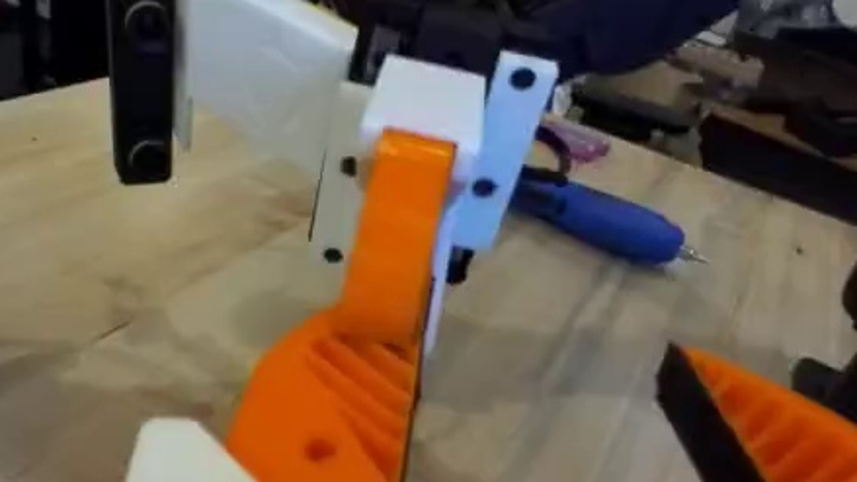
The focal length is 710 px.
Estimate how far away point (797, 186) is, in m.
1.509
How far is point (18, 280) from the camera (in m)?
0.452
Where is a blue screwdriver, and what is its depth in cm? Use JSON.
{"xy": [615, 225], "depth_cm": 61.4}
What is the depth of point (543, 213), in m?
0.658
